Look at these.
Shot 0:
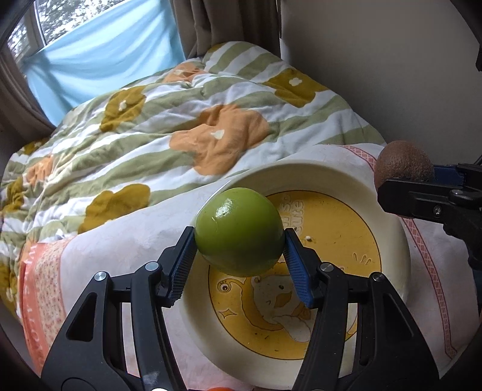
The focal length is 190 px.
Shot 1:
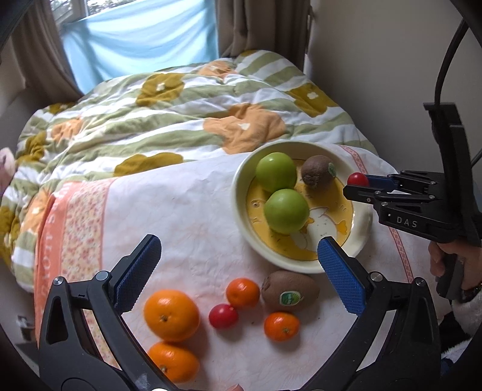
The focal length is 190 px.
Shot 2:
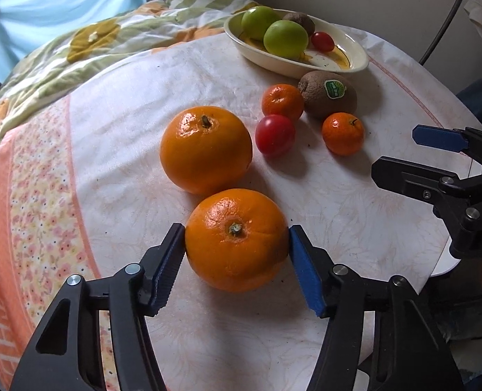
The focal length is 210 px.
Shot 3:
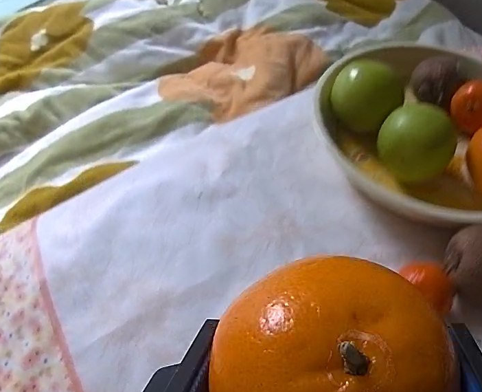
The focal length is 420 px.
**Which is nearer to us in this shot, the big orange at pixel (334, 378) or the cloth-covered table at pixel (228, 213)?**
The big orange

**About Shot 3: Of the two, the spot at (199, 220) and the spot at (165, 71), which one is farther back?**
The spot at (165, 71)

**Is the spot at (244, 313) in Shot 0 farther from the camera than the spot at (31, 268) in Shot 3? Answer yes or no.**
No

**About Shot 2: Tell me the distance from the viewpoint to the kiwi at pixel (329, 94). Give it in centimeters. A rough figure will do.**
Roughly 16 cm

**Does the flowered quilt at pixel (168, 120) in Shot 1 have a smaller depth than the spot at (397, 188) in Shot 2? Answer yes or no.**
No

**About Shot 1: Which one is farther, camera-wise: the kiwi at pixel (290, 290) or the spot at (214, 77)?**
The spot at (214, 77)

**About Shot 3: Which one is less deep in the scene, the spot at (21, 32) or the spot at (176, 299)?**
The spot at (176, 299)

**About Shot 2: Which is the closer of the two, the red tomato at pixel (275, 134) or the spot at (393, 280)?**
The spot at (393, 280)

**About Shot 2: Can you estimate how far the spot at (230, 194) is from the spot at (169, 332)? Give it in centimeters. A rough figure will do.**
Roughly 10 cm

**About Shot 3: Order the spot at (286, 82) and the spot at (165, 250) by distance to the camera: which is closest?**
The spot at (165, 250)

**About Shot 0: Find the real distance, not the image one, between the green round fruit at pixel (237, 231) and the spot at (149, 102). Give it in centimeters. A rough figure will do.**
Roughly 65 cm

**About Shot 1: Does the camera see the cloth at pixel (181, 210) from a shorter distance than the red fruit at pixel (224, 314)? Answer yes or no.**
No

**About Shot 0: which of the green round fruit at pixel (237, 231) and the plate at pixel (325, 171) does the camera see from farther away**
The plate

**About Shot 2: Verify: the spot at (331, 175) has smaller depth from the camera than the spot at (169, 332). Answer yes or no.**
No

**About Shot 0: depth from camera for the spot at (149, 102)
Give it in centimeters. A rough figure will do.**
Roughly 56 cm

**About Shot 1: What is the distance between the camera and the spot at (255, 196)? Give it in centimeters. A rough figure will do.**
Roughly 26 cm

